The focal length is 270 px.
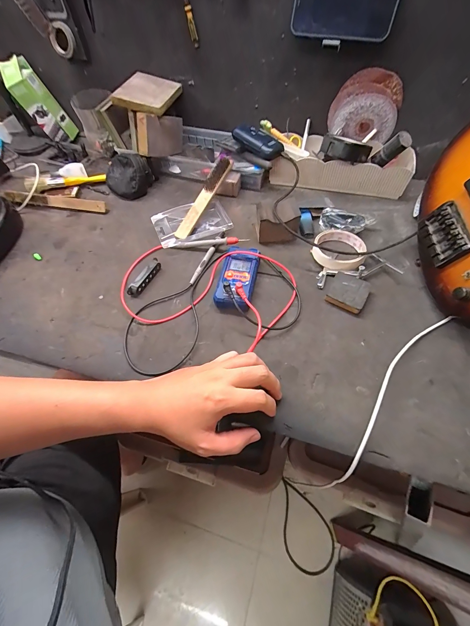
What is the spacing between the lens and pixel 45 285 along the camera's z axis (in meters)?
0.472

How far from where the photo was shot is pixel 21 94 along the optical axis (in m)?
0.599

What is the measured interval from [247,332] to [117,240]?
1.041 feet

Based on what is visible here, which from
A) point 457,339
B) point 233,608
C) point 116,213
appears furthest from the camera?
point 233,608

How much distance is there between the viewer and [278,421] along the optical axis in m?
0.347

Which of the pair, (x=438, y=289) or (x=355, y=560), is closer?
(x=438, y=289)

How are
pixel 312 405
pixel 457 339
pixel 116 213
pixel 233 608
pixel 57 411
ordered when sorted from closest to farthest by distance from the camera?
pixel 57 411 → pixel 312 405 → pixel 457 339 → pixel 116 213 → pixel 233 608

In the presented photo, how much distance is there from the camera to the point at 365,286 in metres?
0.429

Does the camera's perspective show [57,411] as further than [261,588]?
No

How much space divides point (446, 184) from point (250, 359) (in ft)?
1.299

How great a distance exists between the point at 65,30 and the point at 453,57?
66.1cm

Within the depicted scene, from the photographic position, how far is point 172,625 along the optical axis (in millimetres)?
798

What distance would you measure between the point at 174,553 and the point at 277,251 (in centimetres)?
98.3

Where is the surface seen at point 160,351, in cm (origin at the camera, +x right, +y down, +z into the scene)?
(-10.9, 5.7, 40.1)

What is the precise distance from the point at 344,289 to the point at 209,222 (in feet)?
0.935

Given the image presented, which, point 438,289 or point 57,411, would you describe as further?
point 438,289

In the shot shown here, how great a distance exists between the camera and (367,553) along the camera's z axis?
0.702 metres

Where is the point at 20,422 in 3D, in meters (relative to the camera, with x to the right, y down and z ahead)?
(-0.229, 0.117, 0.293)

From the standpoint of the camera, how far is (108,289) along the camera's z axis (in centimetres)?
46.4

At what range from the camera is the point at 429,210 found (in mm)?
427

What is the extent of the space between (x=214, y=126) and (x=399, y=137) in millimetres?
385

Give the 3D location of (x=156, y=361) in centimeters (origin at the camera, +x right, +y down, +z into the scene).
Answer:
(-11.1, 6.9, 39.2)

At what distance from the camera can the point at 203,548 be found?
87.8 cm
